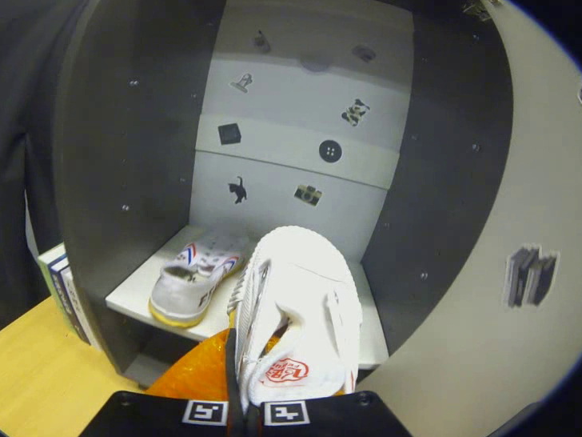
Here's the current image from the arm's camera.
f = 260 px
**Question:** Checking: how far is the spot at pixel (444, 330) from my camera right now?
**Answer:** 17.1 cm

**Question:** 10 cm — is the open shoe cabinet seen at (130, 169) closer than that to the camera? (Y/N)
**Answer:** N

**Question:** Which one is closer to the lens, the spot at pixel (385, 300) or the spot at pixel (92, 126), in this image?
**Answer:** the spot at pixel (92, 126)

